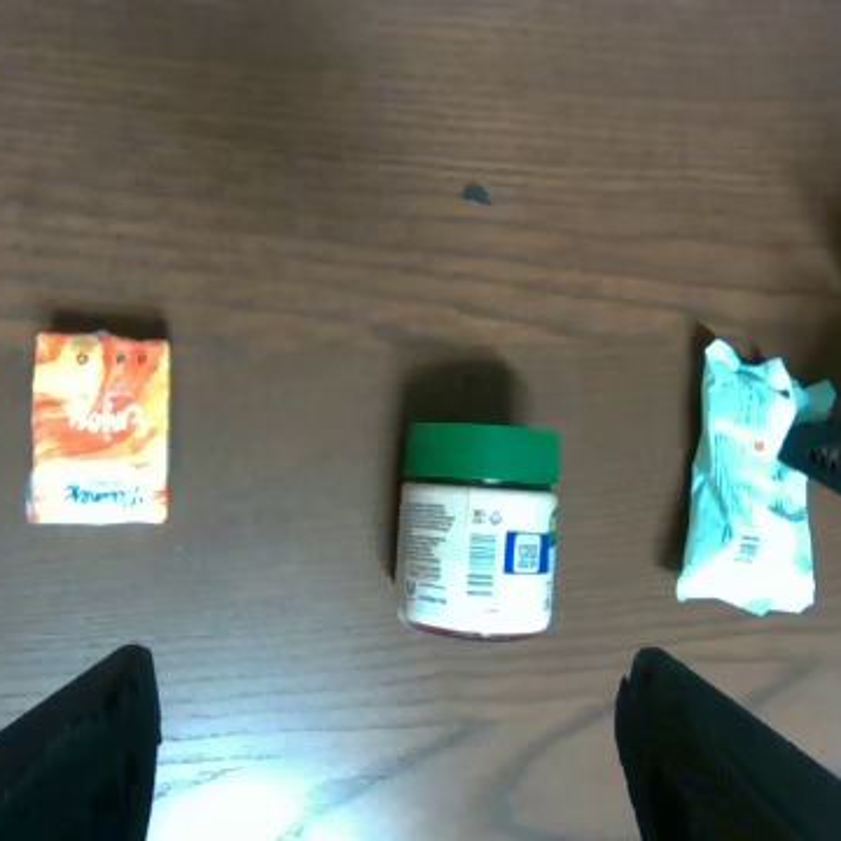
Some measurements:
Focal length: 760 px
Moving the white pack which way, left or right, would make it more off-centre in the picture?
right

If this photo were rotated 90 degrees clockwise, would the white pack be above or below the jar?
below

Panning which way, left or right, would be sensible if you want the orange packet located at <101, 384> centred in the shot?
left

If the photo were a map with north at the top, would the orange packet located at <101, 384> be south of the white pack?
no

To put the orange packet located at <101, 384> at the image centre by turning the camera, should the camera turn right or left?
left

